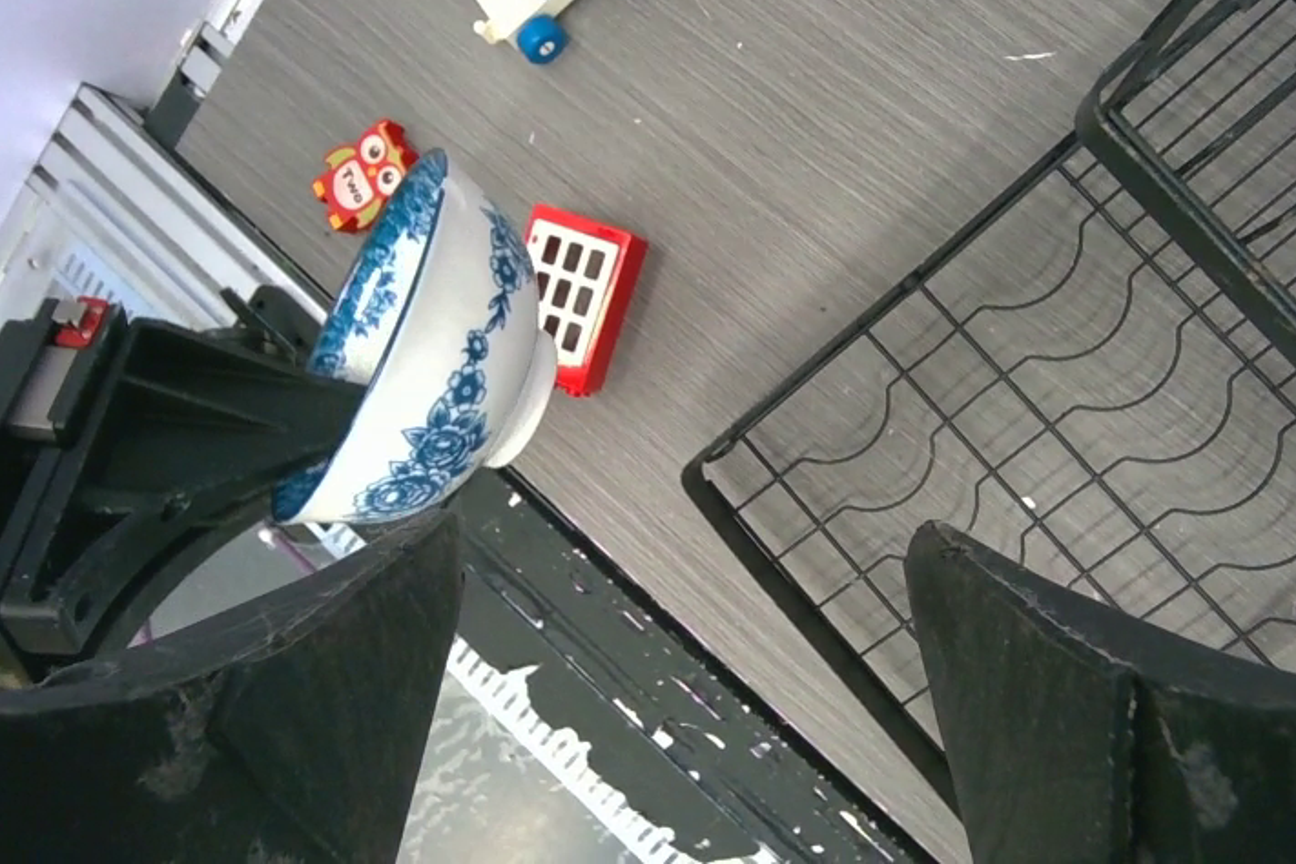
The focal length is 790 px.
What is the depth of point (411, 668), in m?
0.121
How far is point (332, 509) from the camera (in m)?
0.209
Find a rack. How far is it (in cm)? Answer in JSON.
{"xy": [1154, 385], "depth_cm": 40.0}
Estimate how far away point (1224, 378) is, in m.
0.392
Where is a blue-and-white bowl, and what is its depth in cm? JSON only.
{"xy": [463, 380], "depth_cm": 19.9}
